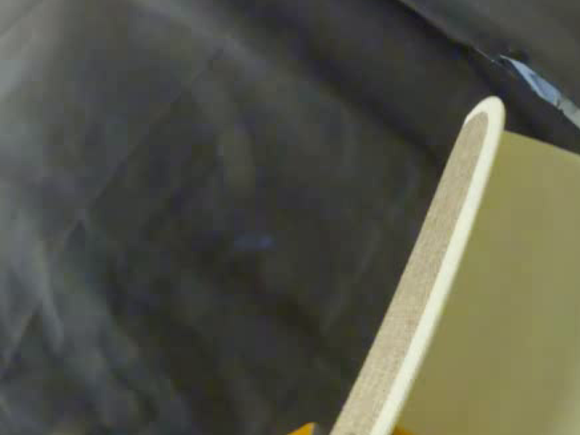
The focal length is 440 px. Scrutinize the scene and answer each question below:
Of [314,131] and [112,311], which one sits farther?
[314,131]

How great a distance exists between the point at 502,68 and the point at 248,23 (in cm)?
50.5

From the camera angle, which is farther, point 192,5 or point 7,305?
point 192,5

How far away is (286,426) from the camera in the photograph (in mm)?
560

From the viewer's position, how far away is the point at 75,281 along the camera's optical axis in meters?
0.562

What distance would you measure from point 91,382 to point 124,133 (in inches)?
16.27

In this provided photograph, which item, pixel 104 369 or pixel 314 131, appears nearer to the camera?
pixel 104 369

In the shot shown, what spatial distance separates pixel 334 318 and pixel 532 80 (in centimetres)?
66.5

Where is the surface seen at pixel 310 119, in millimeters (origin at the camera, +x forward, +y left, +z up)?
(663, -29, 176)

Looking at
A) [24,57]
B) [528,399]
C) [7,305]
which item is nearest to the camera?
[528,399]

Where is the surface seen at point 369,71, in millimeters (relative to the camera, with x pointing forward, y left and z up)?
(706, -127, 292)

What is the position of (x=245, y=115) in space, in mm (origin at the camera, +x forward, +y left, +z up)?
(651, 71, 180)

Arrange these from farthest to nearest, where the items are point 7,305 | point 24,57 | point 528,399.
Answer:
point 24,57
point 7,305
point 528,399

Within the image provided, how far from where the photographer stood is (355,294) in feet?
2.048

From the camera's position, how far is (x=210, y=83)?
2.146 feet

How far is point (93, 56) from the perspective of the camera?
63.8 centimetres

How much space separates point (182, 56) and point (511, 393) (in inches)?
27.22

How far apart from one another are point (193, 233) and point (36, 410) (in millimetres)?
392

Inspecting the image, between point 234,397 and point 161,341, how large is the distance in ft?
0.445

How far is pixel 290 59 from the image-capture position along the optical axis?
0.681m

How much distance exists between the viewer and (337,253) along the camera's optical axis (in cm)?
63.1

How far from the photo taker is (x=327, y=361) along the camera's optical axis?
0.596m

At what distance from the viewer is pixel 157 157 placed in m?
0.618
